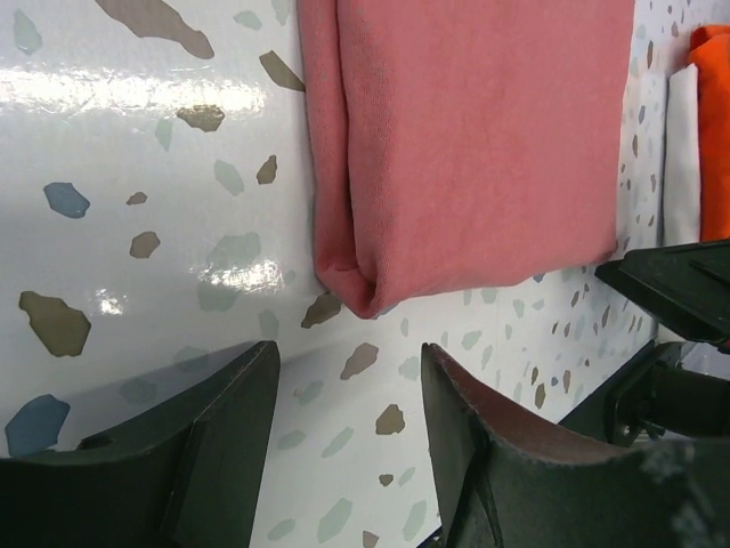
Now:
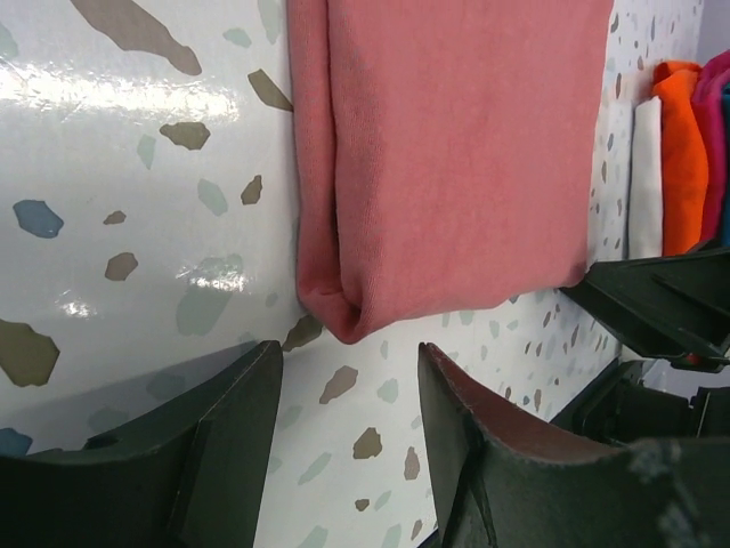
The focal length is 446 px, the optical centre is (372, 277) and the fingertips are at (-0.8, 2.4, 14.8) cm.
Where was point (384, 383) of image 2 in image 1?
[406, 360]
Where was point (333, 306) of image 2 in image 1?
[350, 282]
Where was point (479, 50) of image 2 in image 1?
[494, 22]
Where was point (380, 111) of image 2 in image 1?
[390, 86]
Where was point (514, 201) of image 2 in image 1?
[535, 176]
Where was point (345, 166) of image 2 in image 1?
[356, 143]
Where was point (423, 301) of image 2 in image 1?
[440, 277]
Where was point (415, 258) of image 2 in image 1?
[430, 233]
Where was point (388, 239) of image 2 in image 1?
[401, 214]
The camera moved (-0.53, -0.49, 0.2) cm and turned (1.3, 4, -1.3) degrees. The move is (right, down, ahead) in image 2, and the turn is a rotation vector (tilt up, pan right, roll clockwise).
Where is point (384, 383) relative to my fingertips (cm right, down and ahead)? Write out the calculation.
In image 1: (406, 360)
Lens distortion: small
Corrected for the turn = (406, 360) rotated by (-1.3, -4, 1.3) degrees = (373, 371)
Disparity in y = 371 − 383 = -12 px
Pixels from centre = 371 − 277 = 94 px
Depth = (focal length × move down − pixels from centre × move ahead) ÷ disparity = (446 × (-0.49) − 94 × 0.2) ÷ (-12) = (-218.54 − 18.8) ÷ (-12) = -237.34 ÷ (-12) = 19.8 cm
Right of the camera = (x − centre x) × depth ÷ focal length = (384 − 372) × 19.8 ÷ 446 = 0.5 cm
Down from the camera = (y − centre y) × depth ÷ focal length = (383 − 277) × 19.8 ÷ 446 = 4.7 cm
Offset = (right, down, depth) − fingertips = (0.5, 4.7, 19.8) − (-0.8, 2.4, 14.8) = (1.3, 2.3, 5.0) cm
Would the fingertips close on that exact spot? no
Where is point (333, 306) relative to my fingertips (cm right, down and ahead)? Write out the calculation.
In image 1: (350, 282)
Lens distortion: small
Corrected for the turn = (350, 282) rotated by (-1.3, -4, 1.3) degrees = (318, 291)
Disparity in x = 318 − 333 = -15 px
Pixels from centre = 318 − 372 = -54 px
Depth = (focal length × move right − pixels from centre × move ahead) ÷ disparity = (446 × (-0.53) − (-54) × 0.2) ÷ (-15) = (-236.38 − (-10.8)) ÷ (-15) = -225.58 ÷ (-15) = 15.0 cm
Right of the camera = (x − centre x) × depth ÷ focal length = (333 − 372) × 15.0 ÷ 446 = -1.3 cm
Down from the camera = (y − centre y) × depth ÷ focal length = (306 − 277) × 15.0 ÷ 446 = 1.0 cm
Offset = (right, down, depth) − fingertips = (-1.3, 1.0, 15.0) − (-0.8, 2.4, 14.8) = (-0.5, -1.4, 0.2) cm
Would the fingertips close on that exact spot? maybe
